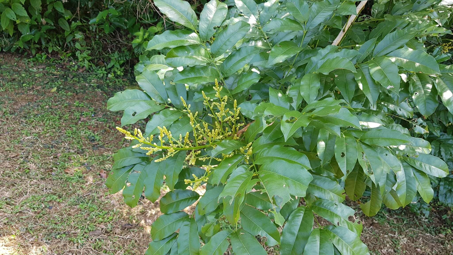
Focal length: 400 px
Question: Range to the green leaflet located at x=282, y=156 in mm? Digits only.
Answer: 897

